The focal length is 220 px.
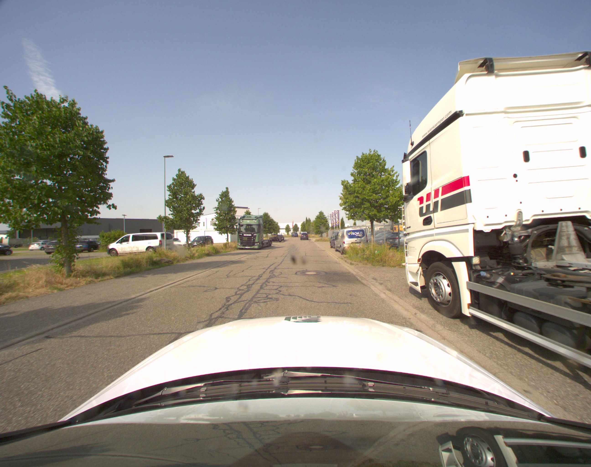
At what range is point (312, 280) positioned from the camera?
6969 millimetres

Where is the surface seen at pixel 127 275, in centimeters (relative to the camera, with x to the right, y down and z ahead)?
(-689, 171, 883)

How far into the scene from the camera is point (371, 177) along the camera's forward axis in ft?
35.8

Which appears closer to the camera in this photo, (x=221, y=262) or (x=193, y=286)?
(x=193, y=286)

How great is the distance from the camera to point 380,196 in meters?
10.3

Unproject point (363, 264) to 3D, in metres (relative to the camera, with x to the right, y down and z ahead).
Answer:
(2.83, 1.41, 9.80)

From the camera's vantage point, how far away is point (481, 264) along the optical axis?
324cm

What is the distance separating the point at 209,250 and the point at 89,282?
35.1ft

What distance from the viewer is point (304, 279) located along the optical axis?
7.32 m

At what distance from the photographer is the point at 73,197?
6.91 meters

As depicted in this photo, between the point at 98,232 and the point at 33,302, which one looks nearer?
the point at 33,302

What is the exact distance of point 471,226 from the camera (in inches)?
124

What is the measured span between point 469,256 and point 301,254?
45.5 feet

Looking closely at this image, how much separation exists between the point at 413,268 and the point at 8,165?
38.8ft

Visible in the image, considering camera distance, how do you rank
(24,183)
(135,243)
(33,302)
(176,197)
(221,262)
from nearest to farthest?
(33,302)
(24,183)
(221,262)
(176,197)
(135,243)

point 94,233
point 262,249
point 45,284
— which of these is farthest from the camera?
point 94,233

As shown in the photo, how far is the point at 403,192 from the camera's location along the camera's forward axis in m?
4.73

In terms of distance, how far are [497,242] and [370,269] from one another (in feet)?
18.3

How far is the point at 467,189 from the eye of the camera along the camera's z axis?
305 cm

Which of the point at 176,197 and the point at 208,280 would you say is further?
the point at 176,197

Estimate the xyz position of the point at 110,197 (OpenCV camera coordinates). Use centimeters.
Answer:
(-703, -128, 822)

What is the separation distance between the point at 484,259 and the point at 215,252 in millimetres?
18364

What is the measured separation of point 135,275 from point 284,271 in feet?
19.6
